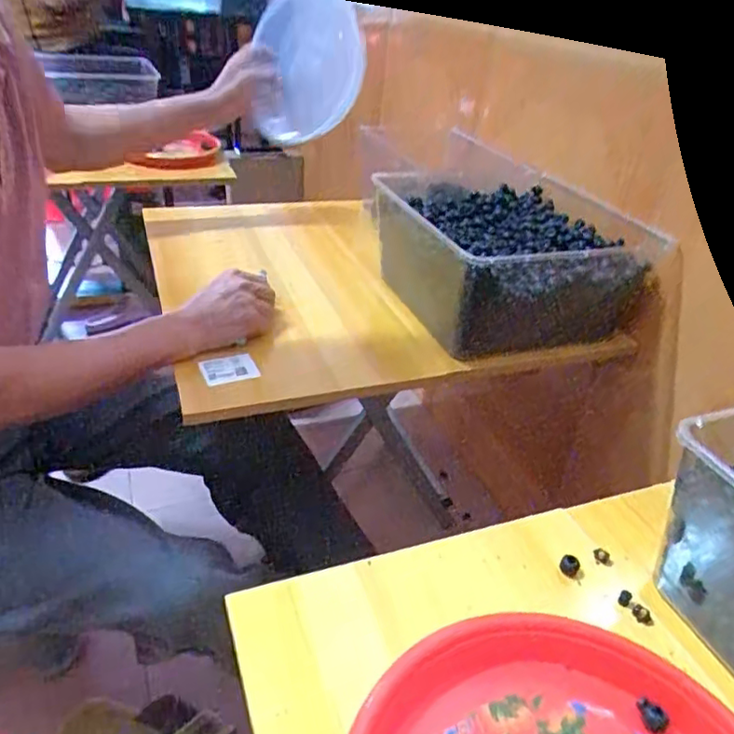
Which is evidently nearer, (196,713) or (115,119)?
(196,713)

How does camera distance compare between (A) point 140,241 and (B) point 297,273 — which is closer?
(B) point 297,273

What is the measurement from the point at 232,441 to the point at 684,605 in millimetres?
612

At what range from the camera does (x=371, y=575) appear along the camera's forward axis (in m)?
0.47

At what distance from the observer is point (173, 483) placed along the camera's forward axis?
2.892 feet

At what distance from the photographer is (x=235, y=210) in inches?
43.76

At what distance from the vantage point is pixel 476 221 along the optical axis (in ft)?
2.93

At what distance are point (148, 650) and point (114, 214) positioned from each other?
1.29 meters

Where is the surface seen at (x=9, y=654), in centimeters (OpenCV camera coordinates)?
(-37.2, 29.9, 62.3)

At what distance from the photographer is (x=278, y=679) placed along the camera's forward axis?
43.9 cm

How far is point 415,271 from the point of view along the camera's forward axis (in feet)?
2.73

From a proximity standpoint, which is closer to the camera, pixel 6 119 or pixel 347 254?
pixel 6 119

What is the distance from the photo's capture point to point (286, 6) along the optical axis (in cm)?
108.3

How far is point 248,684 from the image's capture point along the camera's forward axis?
43.4cm

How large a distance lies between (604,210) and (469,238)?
0.719 feet

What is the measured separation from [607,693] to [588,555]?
4.61 inches

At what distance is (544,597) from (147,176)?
1232mm

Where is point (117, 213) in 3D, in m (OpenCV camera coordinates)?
(-0.674, -0.414, 1.618)

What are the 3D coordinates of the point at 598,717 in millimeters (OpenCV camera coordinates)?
(147, 223, 380)

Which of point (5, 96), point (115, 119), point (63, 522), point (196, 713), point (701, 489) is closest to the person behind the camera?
point (701, 489)

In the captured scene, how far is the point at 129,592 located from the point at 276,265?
0.71 metres

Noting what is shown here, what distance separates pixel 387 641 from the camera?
18.35 inches

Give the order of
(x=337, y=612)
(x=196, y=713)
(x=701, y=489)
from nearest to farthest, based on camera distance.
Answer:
(x=701, y=489), (x=337, y=612), (x=196, y=713)
